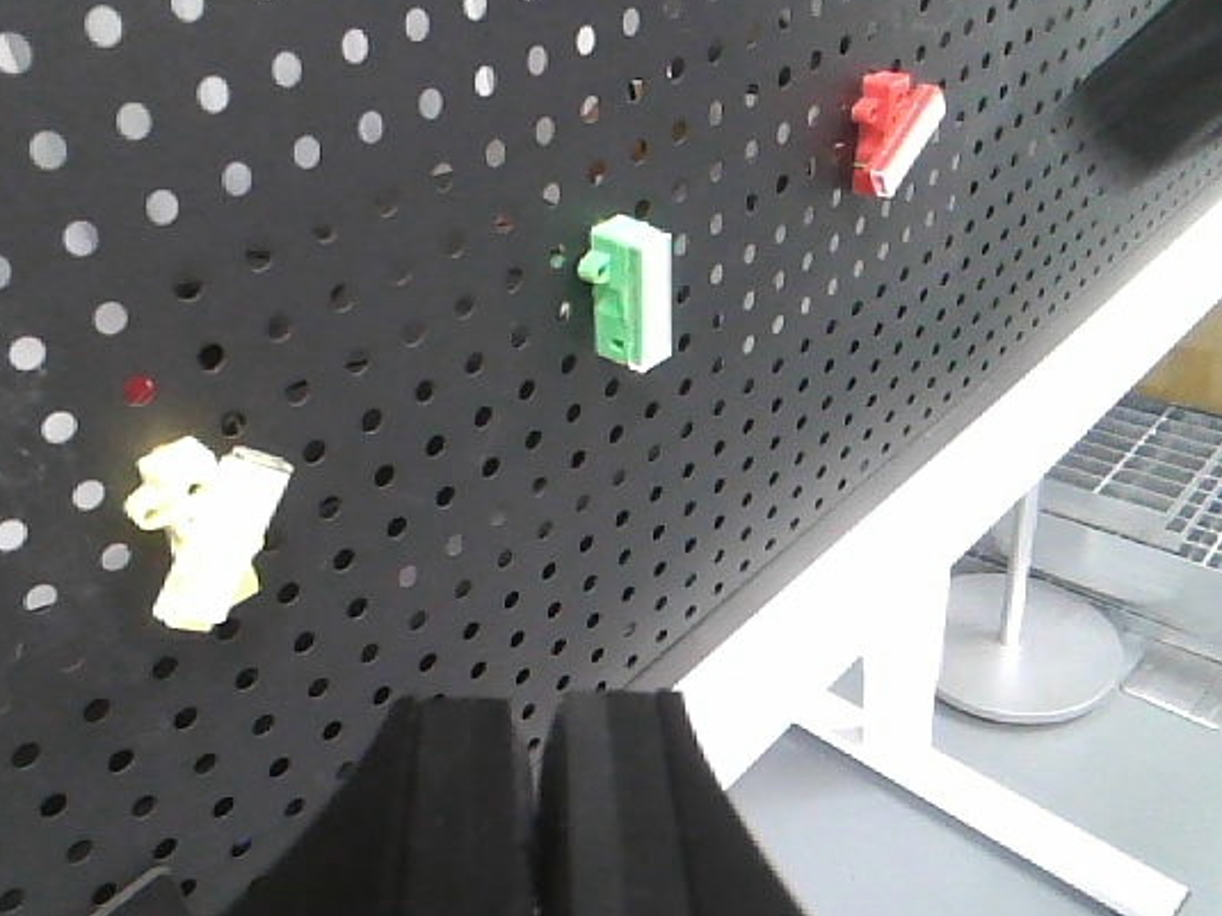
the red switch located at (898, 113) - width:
0.022m
